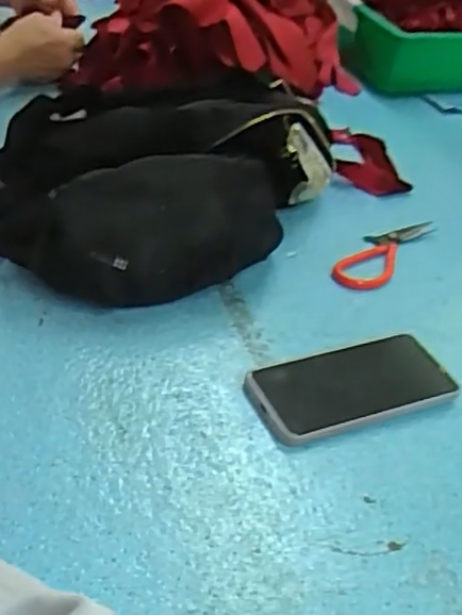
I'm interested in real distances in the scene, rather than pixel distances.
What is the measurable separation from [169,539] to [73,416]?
4.91 inches

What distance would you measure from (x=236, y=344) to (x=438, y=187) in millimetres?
393

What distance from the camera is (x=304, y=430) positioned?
509mm

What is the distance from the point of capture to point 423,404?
0.55 meters

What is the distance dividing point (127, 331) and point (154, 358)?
0.132ft

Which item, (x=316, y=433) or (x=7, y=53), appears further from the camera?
(x=7, y=53)

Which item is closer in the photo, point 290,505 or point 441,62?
point 290,505

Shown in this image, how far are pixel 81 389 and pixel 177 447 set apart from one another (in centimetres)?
9.1

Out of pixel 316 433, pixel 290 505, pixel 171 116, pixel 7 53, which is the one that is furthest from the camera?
pixel 7 53

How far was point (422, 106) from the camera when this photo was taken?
1.03 meters

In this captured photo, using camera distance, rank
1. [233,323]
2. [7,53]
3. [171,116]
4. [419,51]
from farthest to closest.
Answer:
[419,51], [7,53], [171,116], [233,323]

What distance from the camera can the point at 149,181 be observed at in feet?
1.97

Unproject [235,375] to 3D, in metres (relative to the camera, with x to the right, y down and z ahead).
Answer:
(0.003, 0.057, 0.551)

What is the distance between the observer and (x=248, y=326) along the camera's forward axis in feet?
1.98

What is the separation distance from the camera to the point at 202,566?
0.41 meters

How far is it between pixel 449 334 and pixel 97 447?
1.083 feet

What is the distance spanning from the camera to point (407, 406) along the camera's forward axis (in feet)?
1.78

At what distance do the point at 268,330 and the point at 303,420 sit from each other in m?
0.11

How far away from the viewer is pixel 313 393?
0.53 m

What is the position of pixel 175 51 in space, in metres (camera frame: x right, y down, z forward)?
(-0.071, -0.300, 0.863)

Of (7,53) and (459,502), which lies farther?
(7,53)

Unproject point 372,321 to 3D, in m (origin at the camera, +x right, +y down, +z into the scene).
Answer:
(0.124, 0.016, 0.622)

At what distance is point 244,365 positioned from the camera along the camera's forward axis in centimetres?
56.1
